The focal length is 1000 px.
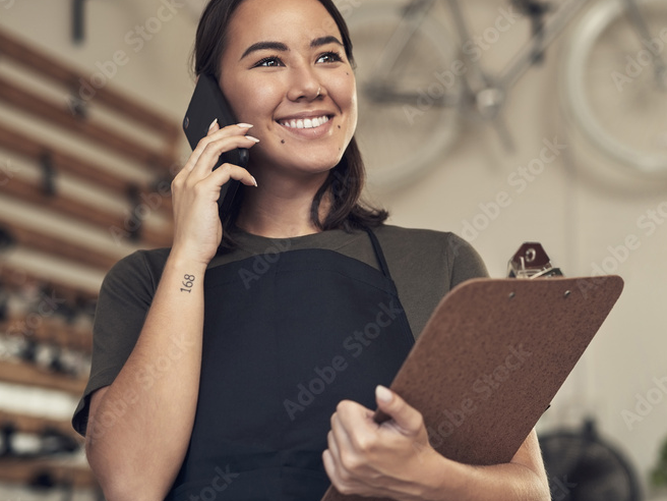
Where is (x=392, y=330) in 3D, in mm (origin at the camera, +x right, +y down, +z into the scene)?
(71, 95, 1188)

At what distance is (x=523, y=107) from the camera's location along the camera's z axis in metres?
4.86

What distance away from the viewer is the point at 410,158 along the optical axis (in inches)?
189

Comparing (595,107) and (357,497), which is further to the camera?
(595,107)

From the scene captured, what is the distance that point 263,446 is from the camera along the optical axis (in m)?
1.09

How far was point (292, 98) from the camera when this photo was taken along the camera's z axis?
1.29 metres

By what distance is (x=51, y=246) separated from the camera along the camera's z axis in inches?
158

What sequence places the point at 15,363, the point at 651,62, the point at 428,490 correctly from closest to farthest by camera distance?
the point at 428,490
the point at 15,363
the point at 651,62

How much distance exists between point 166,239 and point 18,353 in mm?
1323

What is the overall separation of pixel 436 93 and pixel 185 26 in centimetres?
138

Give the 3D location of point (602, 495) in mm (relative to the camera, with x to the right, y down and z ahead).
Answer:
(1118, 1017, 4126)

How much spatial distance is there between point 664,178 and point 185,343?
3.80 m

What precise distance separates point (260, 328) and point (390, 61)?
3.81 m

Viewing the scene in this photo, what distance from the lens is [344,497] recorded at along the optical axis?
3.10 ft

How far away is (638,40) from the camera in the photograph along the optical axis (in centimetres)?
464

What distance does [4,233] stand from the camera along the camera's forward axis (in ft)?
11.8

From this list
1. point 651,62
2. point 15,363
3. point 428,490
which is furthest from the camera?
point 651,62

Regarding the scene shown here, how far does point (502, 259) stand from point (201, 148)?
12.1ft

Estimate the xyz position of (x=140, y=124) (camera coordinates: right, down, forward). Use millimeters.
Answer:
(-894, -585, 4727)

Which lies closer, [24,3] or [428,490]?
[428,490]

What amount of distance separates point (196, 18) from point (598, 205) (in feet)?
7.06

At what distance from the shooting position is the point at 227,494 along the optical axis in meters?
1.08

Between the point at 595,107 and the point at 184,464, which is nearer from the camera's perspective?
the point at 184,464
